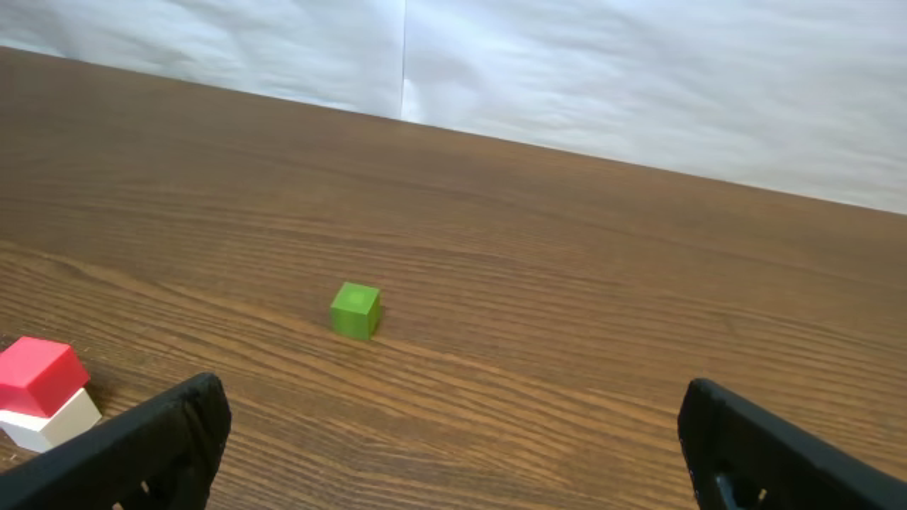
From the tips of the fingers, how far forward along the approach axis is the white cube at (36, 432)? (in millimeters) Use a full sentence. The fingertips would draw even with the white cube at (36, 432) after a forward move of 80 mm.
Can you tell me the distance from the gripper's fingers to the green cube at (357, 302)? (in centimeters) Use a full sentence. The separation between the fingertips and the green cube at (357, 302) measures 23.0 cm.
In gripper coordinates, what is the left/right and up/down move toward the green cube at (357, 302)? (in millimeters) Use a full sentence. To line the gripper up with the green cube at (357, 302) in its own frame, it should move 68 mm to the left and 104 mm down.
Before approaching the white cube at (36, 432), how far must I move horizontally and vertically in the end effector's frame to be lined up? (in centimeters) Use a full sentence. The sideways and vertical offset from the gripper's axis to the white cube at (36, 432) is 20.3 cm to the left and 10.6 cm down.
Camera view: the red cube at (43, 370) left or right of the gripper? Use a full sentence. Relative to the end effector, the red cube at (43, 370) falls on the left.
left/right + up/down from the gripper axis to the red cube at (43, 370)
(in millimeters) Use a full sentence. The in-plane displacement from the gripper axis to the red cube at (43, 370) amounts to 194 mm to the left and 75 mm down.
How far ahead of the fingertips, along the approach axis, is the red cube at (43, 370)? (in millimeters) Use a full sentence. Ignoring sideways offset, the red cube at (43, 370) is ahead of the fingertips along the tool axis by 90 mm.
